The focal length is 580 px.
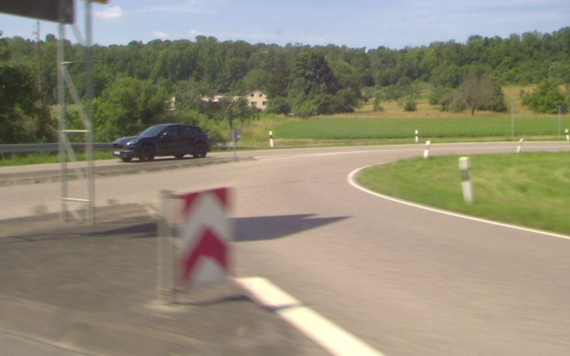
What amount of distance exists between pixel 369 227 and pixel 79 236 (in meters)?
4.35

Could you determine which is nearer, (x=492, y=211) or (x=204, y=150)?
(x=492, y=211)

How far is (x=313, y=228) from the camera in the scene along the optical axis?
915 cm

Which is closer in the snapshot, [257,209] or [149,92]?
[257,209]

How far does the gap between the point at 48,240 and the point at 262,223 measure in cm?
346

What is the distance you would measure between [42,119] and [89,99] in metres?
11.3

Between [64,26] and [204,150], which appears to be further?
[204,150]

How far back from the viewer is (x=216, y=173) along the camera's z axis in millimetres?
19899

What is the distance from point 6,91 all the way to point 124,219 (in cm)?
2396

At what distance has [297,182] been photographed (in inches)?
678

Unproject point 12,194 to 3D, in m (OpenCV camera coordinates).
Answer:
(-6.27, 0.33, 13.94)

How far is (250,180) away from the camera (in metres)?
17.9

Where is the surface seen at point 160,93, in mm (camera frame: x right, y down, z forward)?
(-9684, -6421, 45756)

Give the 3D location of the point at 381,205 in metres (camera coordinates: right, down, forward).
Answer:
(2.05, 0.56, 12.13)

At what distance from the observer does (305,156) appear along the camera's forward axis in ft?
97.6

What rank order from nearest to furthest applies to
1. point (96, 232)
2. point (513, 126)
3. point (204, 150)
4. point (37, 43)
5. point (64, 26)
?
point (96, 232) < point (64, 26) < point (204, 150) < point (37, 43) < point (513, 126)

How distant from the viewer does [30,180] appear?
16.8 metres

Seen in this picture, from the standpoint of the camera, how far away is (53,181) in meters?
16.9

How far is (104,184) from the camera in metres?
16.0

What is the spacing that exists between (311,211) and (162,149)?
1588cm

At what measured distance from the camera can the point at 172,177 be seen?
59.8 feet

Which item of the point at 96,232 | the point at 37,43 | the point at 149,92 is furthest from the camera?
the point at 149,92

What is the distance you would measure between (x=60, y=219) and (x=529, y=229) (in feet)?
24.4
